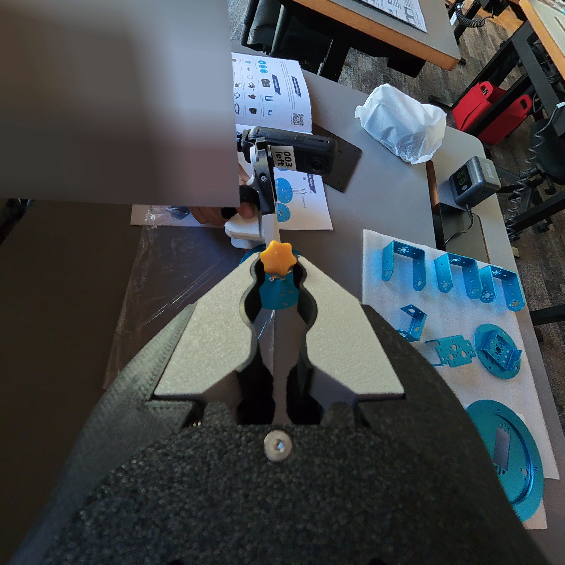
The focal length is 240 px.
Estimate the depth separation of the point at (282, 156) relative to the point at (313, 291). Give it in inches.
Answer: 8.0
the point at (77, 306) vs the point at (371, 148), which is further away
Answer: point at (371, 148)
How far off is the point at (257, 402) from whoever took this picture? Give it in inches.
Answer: 10.3
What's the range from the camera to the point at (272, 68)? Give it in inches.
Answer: 18.7
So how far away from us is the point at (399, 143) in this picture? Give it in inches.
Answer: 18.4
